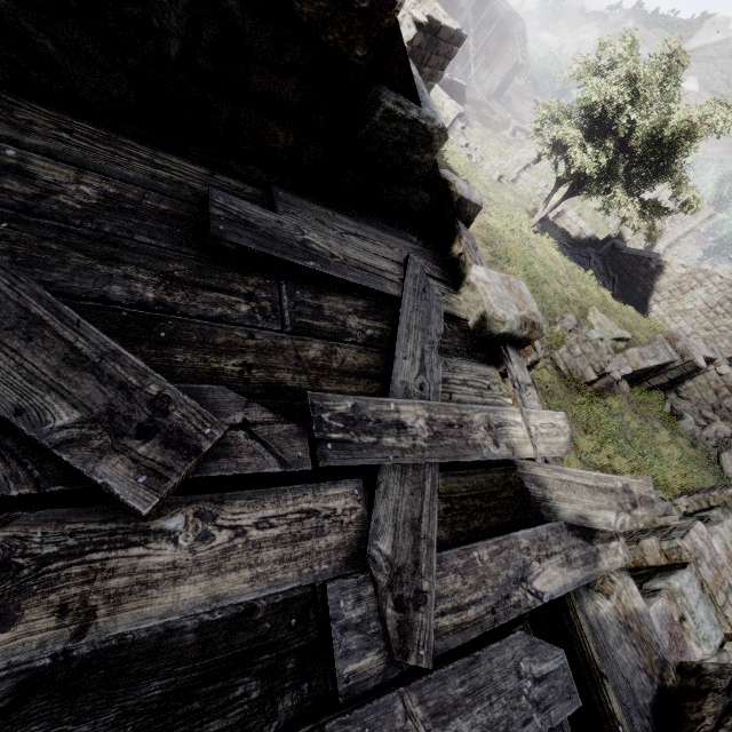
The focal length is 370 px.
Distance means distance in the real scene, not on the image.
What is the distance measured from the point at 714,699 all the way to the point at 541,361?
396 inches

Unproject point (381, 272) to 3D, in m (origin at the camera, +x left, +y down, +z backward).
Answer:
(-0.11, -0.67, -2.63)

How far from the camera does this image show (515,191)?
2919cm

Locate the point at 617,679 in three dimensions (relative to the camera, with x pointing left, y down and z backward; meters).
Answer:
(-1.43, 1.79, -2.09)

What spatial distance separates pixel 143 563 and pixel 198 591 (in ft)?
0.65

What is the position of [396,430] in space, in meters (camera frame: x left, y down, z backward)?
(-0.16, 0.34, -1.91)

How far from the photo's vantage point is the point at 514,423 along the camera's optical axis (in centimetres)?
265

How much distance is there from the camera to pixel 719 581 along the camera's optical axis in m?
5.79

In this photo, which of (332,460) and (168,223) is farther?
(168,223)

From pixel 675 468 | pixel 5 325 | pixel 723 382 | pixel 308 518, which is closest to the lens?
pixel 5 325

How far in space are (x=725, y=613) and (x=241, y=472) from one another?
7.75 meters

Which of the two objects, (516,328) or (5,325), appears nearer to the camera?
(5,325)

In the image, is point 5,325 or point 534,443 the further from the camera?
point 534,443

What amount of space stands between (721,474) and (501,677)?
56.0 feet

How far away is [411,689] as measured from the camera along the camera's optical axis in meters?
1.40

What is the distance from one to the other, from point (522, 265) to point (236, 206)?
13.5m

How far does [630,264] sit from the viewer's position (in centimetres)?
2500

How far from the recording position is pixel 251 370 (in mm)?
1746

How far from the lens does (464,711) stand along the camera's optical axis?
1470 mm

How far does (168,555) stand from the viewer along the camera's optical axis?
121cm

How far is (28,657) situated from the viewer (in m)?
0.95

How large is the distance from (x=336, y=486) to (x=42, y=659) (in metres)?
1.02

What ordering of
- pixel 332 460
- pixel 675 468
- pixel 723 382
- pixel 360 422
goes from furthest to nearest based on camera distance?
pixel 723 382, pixel 675 468, pixel 360 422, pixel 332 460
